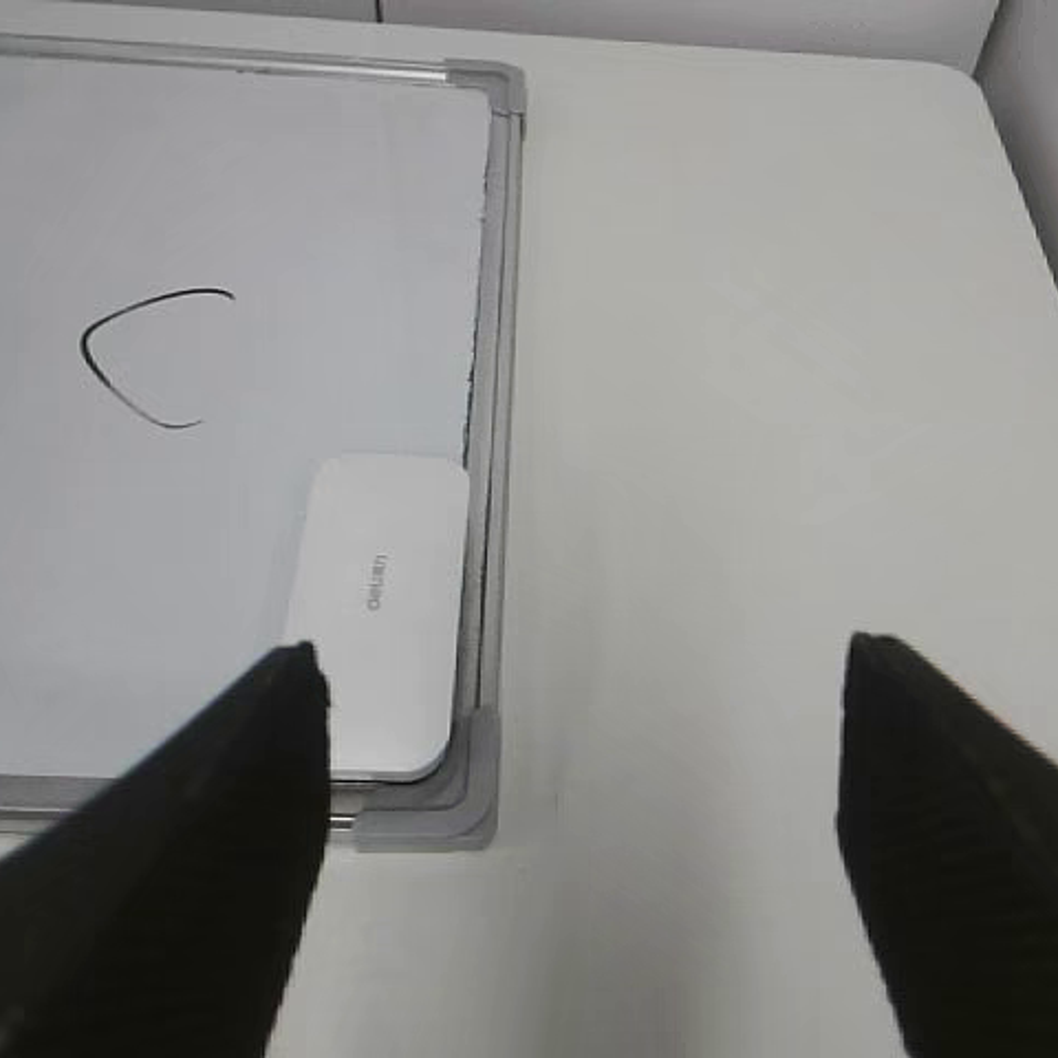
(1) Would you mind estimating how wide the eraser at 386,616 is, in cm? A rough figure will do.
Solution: ~6 cm
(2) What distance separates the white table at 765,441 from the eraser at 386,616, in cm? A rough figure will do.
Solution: ~20 cm
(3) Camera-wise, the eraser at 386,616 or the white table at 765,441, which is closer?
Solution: the eraser
